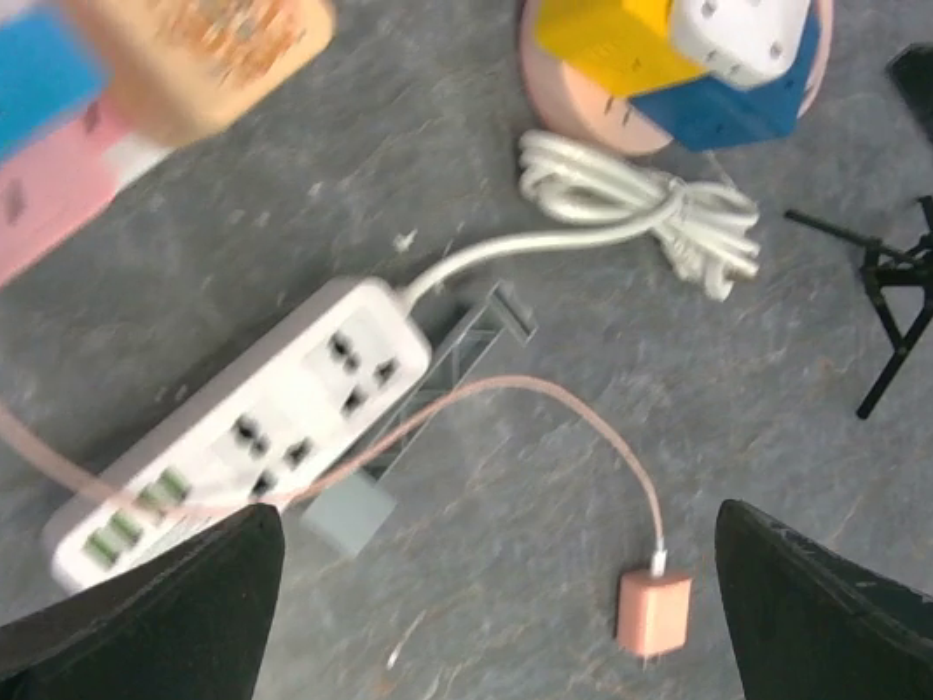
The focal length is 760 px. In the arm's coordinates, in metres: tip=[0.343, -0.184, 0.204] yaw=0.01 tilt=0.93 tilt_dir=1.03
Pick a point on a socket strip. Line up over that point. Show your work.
Socket strip: at (278, 414)
Going straight down, the gripper lands at: (242, 424)
Offset right in the image ~ 0.014 m
Offset up in the image ~ 0.003 m
Image right, in the arm's axes = (cos(yaw), sin(yaw)) = (cos(0.01), sin(0.01)) = (1.000, 0.010)
Image up, in the arm's axes = (-sin(yaw), cos(yaw)) = (-0.010, 1.000)
Move = offset right * image right + offset up * image up = 0.014 * (1.000, 0.010) + 0.003 * (-0.010, 1.000) = (0.014, 0.003) m
Target = tip + move = (0.343, -0.184) + (0.014, 0.003) = (0.357, -0.181) m
Length of the move = sqrt(0.014**2 + 0.003**2) = 0.014 m
Lined up already (within 0.02 m)? 0.014 < 0.02, so yes
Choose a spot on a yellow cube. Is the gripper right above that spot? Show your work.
Yellow cube: at (633, 70)
Going straight down, the gripper lands at: (242, 424)
Offset right in the image ~ 0.170 m
Offset up in the image ~ 0.149 m
Image right, in the arm's axes = (cos(yaw), sin(yaw)) = (cos(0.01), sin(0.01)) = (1.000, 0.010)
Image up, in the arm's axes = (-sin(yaw), cos(yaw)) = (-0.010, 1.000)
Move = offset right * image right + offset up * image up = 0.170 * (1.000, 0.010) + 0.149 * (-0.010, 1.000) = (0.169, 0.151) m
Target = tip + move = (0.343, -0.184) + (0.169, 0.151) = (0.512, -0.033) m
Length of the move = sqrt(0.169**2 + 0.151**2) = 0.227 m
Lined up (within 0.02 m)? 0.227 >= 0.02, so no
